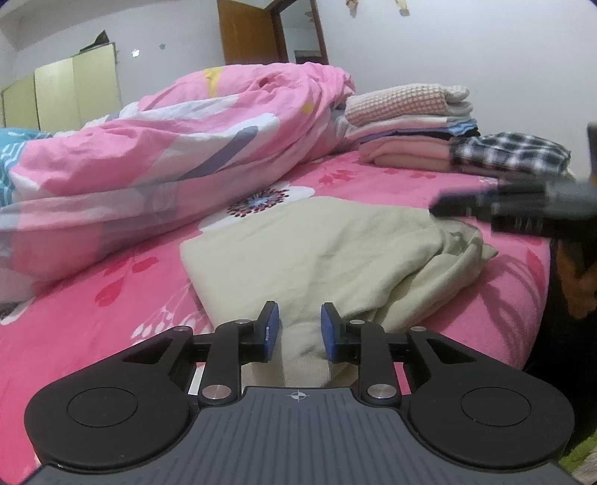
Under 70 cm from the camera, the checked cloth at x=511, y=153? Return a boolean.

True

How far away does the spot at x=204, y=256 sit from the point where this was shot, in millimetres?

About 257 mm

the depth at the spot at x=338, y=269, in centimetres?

About 19.1 cm

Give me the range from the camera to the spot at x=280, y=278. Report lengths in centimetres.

About 19.3 cm

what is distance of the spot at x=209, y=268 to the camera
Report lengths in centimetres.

About 23.1 cm

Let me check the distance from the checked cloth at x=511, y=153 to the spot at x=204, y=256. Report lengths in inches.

About 23.3 in

